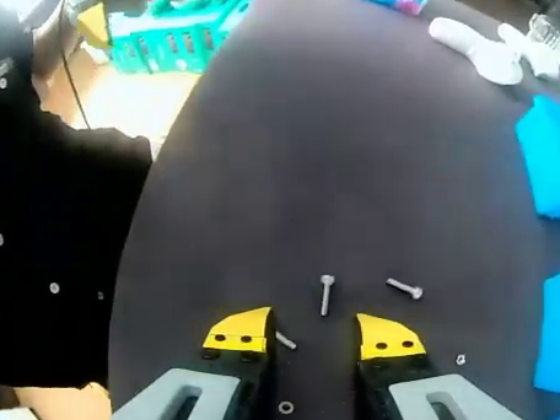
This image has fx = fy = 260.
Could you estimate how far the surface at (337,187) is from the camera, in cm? 17.9 cm
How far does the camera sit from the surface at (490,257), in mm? 154 mm
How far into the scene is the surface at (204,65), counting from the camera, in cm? 112.7 cm
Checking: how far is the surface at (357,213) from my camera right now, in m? 0.172 m
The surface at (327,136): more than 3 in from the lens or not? Yes
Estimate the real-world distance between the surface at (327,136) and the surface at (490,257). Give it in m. 0.165 m
